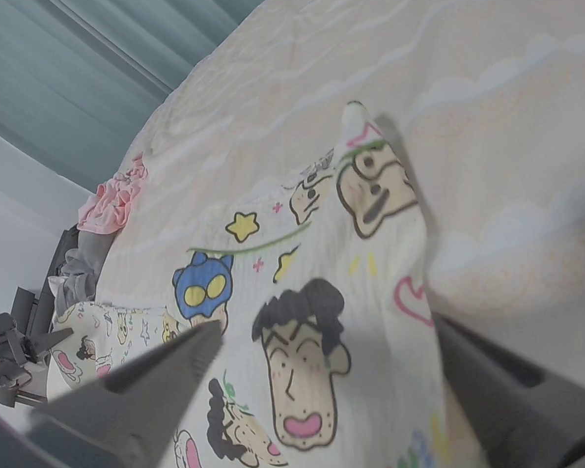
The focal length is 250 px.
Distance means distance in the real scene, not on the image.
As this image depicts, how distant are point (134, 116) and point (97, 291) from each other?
4.747 feet

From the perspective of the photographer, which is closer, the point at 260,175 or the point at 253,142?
the point at 260,175

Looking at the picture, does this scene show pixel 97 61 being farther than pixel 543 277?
Yes

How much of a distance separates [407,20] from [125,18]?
1.501 meters

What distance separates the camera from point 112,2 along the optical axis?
78.9cm

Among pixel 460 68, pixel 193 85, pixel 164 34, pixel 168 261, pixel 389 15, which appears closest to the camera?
pixel 460 68

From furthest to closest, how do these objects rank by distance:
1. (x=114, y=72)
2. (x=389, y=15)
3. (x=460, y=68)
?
(x=114, y=72) > (x=389, y=15) > (x=460, y=68)

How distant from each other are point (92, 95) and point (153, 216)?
1.639 meters

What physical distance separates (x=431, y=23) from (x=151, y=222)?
15.65 inches

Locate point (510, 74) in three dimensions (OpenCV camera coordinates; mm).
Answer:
(105, -74, 81)

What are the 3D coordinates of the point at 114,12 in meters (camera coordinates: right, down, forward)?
(-0.945, -1.064, 0.837)

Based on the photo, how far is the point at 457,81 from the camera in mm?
100

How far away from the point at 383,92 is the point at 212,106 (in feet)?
1.130

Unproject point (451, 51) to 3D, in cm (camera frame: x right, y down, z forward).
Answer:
(9.2, -10.4, 10.7)

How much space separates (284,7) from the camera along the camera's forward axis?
447 millimetres

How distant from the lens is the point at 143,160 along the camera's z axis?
60.1 centimetres

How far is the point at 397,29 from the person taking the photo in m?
0.151

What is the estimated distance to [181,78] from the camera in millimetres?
1221

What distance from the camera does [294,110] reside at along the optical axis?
20.3 cm

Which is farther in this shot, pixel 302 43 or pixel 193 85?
pixel 193 85

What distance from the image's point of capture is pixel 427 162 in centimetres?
10.3

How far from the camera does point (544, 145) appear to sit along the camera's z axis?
67 mm

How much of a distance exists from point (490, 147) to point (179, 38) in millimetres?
1491
